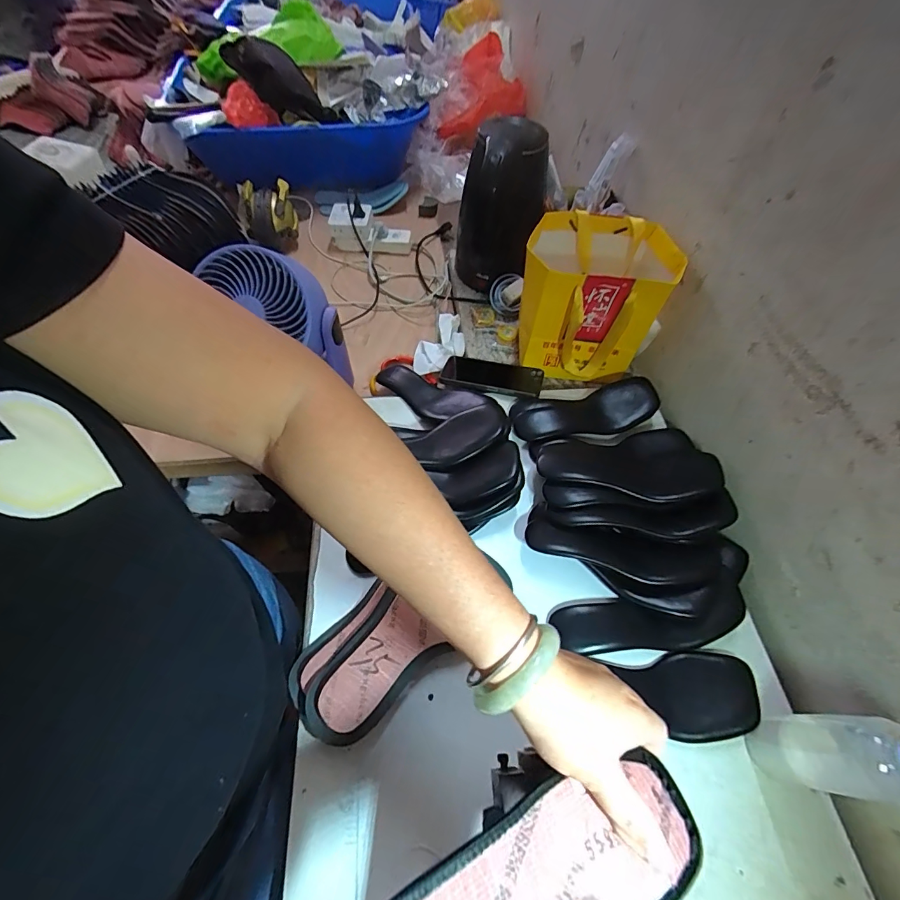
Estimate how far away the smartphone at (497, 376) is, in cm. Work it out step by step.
Edges: (442, 369), (542, 384)
True span across the line of sight ≈ 16.6 cm
Span in the image = sqrt((542 - 442)^2 + (384 - 369)^2) = 101 px
Focal length ≈ 430 px
Distance = focal length * true span / span in the image = 430 * 16.6 / 101 = 70.7 cm
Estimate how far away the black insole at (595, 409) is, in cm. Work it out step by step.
Edges: (512, 429), (659, 398)
True span across the line of sight ≈ 22.2 cm
Span in the image = sqrt((659 - 512)^2 + (429 - 398)^2) = 150 px
Distance = focal length * true span / span in the image = 430 * 22.2 / 150 = 63.6 cm
